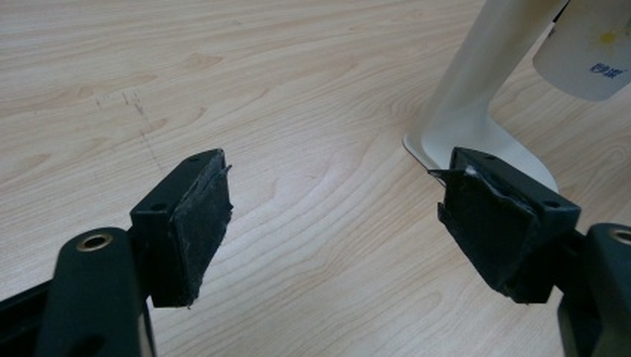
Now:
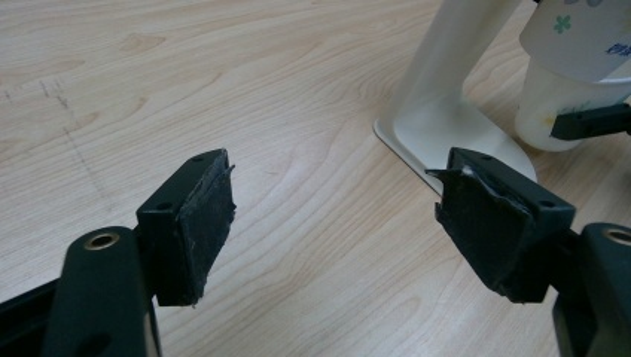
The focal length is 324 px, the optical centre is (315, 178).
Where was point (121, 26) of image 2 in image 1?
[186, 47]
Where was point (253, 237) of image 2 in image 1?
[294, 229]
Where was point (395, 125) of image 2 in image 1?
[423, 139]
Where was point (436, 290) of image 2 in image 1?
[457, 288]
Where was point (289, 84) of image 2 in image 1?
[327, 100]
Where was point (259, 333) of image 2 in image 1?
[297, 311]
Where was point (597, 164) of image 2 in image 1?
[624, 184]
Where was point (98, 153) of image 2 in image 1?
[167, 152]
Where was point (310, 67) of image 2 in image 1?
[346, 86]
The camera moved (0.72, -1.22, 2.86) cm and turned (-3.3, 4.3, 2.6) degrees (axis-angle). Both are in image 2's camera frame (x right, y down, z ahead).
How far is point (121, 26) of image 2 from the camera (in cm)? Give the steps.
In image 1: (186, 47)
Lens distortion: small
Corrected for the turn = (186, 47) rotated by (3.3, -4.3, -2.6) degrees = (146, 27)
Disparity in x = 146 - 121 = 25 px
Pixels from centre = 146 - 315 = -169 px
Depth = (focal length · move right - pixels from centre · move ahead) / disparity = (324 · 0.72 - (-169) · 2.86) / 25 = (233.28 - (-483.34)) / 25 = 716.62 / 25 = 28.7 cm
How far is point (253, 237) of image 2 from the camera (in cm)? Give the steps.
In image 1: (294, 229)
Lens distortion: small
Corrected for the turn = (294, 229) rotated by (3.3, -4.3, -2.6) degrees = (272, 212)
Disparity in y = 212 - 237 = -25 px
Pixels from centre = 212 - 178 = 34 px
Depth = (focal length · move down - pixels from centre · move ahead) / disparity = (324 · (-1.22) - 34 · 2.86) / (-25) = (-395.28 - 97.24) / (-25) = -492.52 / (-25) = 19.7 cm
